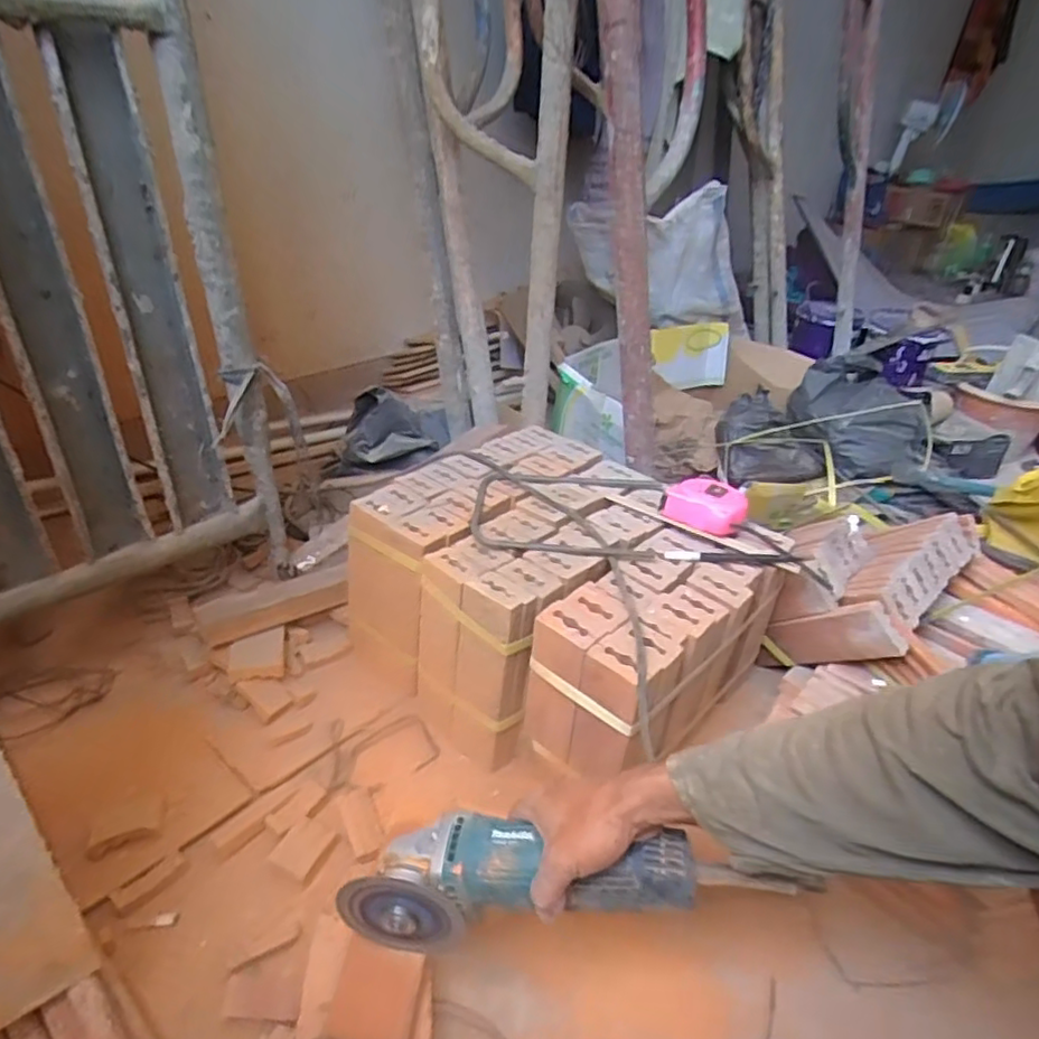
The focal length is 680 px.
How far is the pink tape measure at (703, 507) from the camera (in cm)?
81.5
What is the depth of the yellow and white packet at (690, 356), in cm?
154.3
